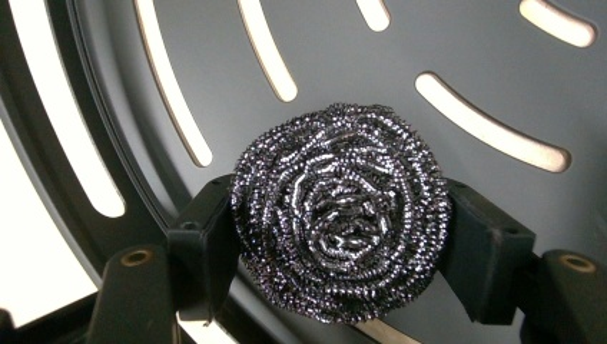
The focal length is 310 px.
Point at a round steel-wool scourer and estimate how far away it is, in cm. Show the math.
Position in the image: (342, 207)
Endpoints: (242, 250), (444, 180)
Apparent span = √((444 - 242)² + (250 - 180)²) = 214 px
Physical span ≈ 4.7 cm
Depth = focal length × physical span / apparent span = 310 × 4.7 / 214 = 6.8 cm
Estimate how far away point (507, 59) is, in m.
0.106
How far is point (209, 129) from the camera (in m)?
0.121
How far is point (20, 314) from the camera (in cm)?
13.8
